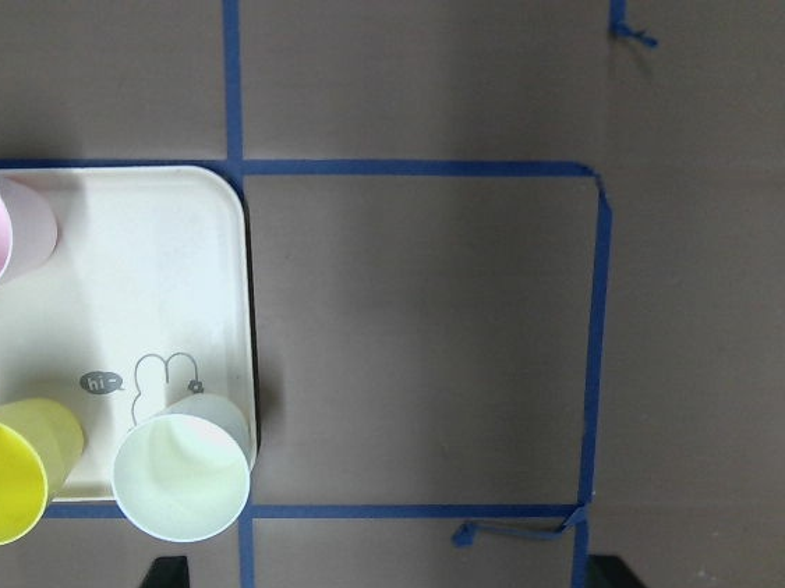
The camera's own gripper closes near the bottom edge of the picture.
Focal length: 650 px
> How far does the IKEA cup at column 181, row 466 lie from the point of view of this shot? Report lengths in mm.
Approximately 446 millimeters.
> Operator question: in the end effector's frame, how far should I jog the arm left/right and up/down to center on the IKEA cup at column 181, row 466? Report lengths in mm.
Shift 125 millimeters to the left and 64 millimeters down.
